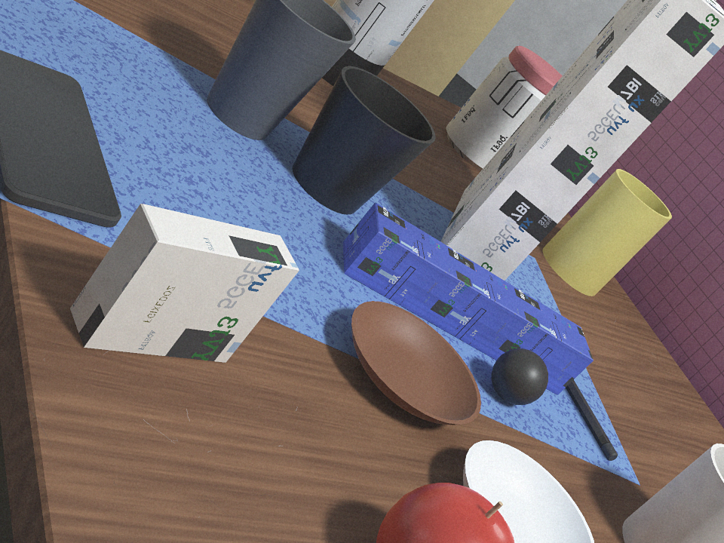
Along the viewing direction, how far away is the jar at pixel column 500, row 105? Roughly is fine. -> 1.03 meters
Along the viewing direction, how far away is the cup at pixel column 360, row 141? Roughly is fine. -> 0.72 meters
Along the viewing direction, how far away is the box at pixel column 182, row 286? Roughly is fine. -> 0.48 meters
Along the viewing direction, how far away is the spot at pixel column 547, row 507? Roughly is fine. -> 0.61 meters
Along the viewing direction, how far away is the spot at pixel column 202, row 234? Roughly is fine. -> 0.47 meters
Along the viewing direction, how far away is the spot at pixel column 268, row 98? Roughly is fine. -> 0.74 meters
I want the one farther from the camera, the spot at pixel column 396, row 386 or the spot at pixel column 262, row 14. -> the spot at pixel column 262, row 14
